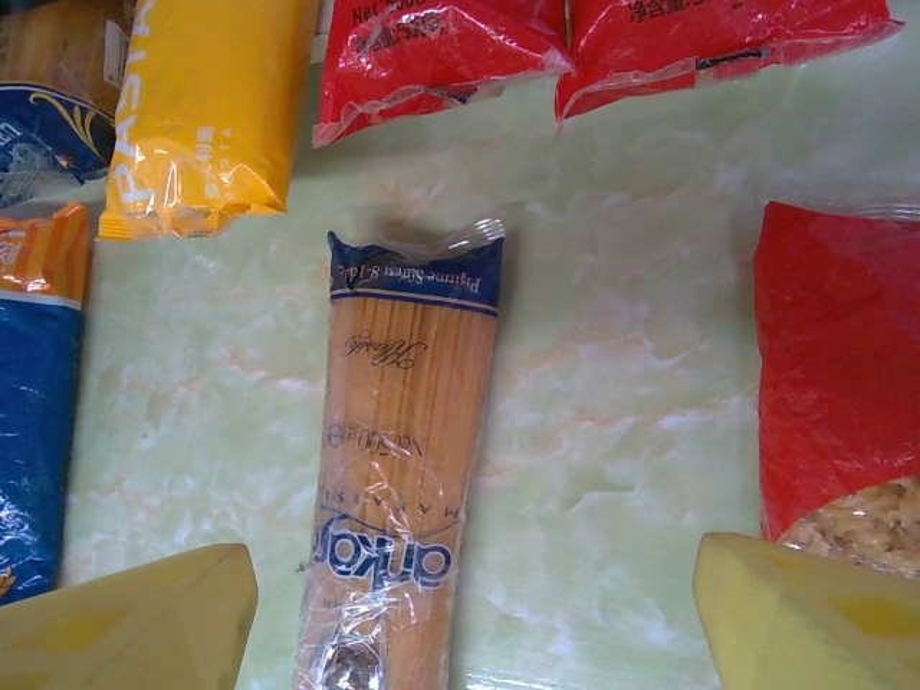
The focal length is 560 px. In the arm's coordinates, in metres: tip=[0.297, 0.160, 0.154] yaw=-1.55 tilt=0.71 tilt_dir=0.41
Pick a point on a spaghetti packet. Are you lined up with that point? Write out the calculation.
Spaghetti packet: pixel (417, 308)
Spot straight below the gripper: (583, 504)
Error right in the picture ≈ -0.056 m
Error up in the picture ≈ 0.079 m
Picture right, in the arm's axes = (cos(yaw), sin(yaw)) = (cos(-1.55), sin(-1.55)) = (0.021, -1.000)
Picture up, in the arm's axes = (-sin(yaw), cos(yaw)) = (1.000, 0.021)
Move = error right × picture right + error up × picture up = -0.056 × (0.021, -1.000) + 0.079 × (1.000, 0.021) = (0.078, 0.058) m
New position = tip + move = (0.297, 0.160) + (0.078, 0.058) = (0.375, 0.218) m
Length of the move = √(0.078² + 0.058²) = 0.097 m
Lined up (within 0.02 m)? 0.097 ≥ 0.02, so no
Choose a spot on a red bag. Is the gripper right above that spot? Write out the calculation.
Red bag: pixel (404, 58)
Spot straight below the gripper: (583, 504)
Error right in the picture ≈ -0.029 m
Error up in the picture ≈ 0.133 m
Picture right, in the arm's axes = (cos(yaw), sin(yaw)) = (cos(-1.55), sin(-1.55)) = (0.021, -1.000)
Picture up, in the arm's axes = (-sin(yaw), cos(yaw)) = (1.000, 0.021)
Move = error right × picture right + error up × picture up = -0.029 × (0.021, -1.000) + 0.133 × (1.000, 0.021) = (0.132, 0.032) m
New position = tip + move = (0.297, 0.160) + (0.132, 0.032) = (0.429, 0.192) m
Length of the move = √(0.132² + 0.032²) = 0.136 m
Lined up (within 0.02 m)? 0.136 ≥ 0.02, so no
